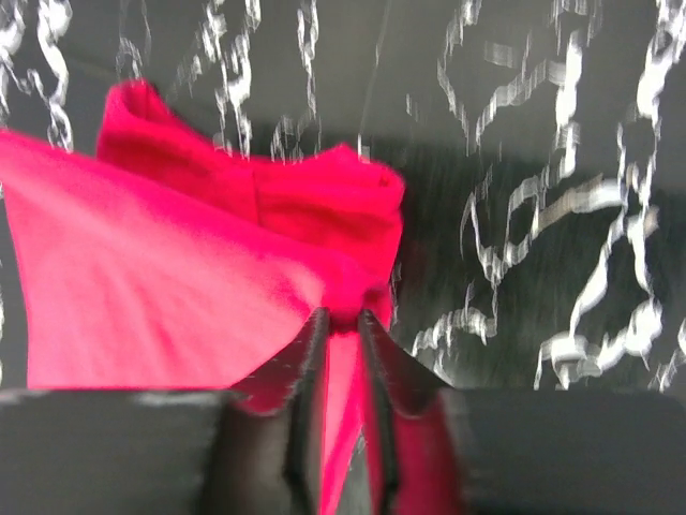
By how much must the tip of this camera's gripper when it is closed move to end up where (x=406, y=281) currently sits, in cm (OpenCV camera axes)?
(3.3, -0.9, 7.3)

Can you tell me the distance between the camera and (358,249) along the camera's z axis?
0.211 metres

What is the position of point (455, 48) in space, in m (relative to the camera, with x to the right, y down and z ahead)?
(0.052, -0.104, 0.203)

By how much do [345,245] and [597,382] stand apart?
0.140 metres

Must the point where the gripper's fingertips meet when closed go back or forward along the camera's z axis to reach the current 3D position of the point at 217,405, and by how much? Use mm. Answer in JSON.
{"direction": "back", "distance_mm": 113}

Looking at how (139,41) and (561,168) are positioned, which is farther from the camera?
(139,41)

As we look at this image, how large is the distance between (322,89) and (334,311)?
0.134 m

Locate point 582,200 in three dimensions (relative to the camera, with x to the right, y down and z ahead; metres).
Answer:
(0.110, -0.029, 0.195)

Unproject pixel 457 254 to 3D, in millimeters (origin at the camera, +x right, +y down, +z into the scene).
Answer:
(56, -4, 214)

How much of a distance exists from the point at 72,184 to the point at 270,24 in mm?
132

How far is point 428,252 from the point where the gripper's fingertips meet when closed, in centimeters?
8.5

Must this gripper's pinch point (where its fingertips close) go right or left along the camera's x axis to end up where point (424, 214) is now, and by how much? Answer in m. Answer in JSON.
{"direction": "right", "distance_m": 0.042}

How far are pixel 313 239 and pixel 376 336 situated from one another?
0.366 feet

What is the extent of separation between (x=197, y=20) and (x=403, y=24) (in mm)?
120

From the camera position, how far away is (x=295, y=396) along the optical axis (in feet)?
0.242

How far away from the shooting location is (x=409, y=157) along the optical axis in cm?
21.5

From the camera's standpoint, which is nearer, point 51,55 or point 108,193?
point 108,193

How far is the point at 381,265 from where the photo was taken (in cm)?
20.9

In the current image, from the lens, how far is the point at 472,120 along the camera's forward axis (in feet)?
0.671

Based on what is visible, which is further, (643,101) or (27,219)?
(27,219)

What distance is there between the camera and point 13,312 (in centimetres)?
30.6

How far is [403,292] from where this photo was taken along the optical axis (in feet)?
0.733

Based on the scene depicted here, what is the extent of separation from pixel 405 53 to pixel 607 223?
0.417 ft

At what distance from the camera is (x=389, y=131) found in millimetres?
216

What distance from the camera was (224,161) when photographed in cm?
23.6
